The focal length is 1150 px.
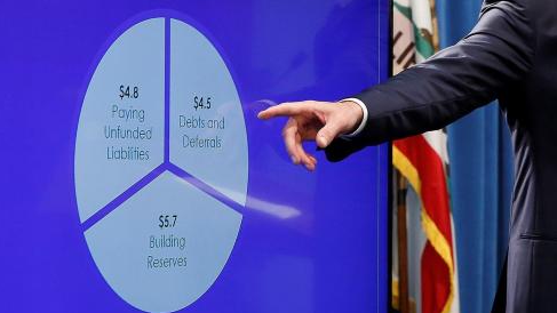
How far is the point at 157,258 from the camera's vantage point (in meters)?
2.30

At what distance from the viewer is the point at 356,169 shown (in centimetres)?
266

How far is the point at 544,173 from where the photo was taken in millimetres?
2002

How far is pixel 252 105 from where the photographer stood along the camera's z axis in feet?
8.05

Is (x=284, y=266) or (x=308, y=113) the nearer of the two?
(x=308, y=113)

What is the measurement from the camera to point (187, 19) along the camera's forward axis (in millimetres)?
2357

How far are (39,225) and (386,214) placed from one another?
89cm

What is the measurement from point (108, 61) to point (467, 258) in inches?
76.7

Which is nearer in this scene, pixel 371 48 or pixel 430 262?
pixel 371 48

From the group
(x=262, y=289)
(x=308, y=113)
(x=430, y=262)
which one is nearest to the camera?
(x=308, y=113)

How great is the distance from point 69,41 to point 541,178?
0.91 m

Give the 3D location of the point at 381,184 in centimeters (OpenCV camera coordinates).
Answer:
(24, 7, 271)

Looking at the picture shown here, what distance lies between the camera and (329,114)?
1678mm

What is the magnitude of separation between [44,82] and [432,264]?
1.60 m

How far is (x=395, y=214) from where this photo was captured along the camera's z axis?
3519 millimetres

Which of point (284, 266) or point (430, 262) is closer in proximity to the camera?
point (284, 266)

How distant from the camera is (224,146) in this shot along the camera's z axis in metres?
2.41

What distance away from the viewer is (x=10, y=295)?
6.85ft

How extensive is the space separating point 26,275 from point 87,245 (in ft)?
0.45

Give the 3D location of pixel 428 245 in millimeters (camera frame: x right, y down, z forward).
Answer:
(441, 261, 3380)

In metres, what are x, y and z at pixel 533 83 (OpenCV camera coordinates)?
(0.45, -0.13, 2.01)

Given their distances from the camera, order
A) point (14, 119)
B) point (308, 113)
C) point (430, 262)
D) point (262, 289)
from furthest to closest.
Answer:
point (430, 262)
point (262, 289)
point (14, 119)
point (308, 113)

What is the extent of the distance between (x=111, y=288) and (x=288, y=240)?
45cm
